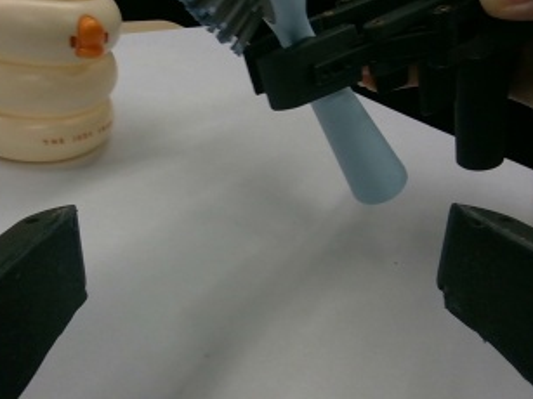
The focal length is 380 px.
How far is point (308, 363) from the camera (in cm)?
18.1
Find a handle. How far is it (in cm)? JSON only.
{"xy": [375, 172], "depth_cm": 19.0}
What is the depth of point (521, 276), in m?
0.070
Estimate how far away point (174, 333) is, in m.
0.177
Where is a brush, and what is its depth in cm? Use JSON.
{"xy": [230, 6], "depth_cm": 13.3}
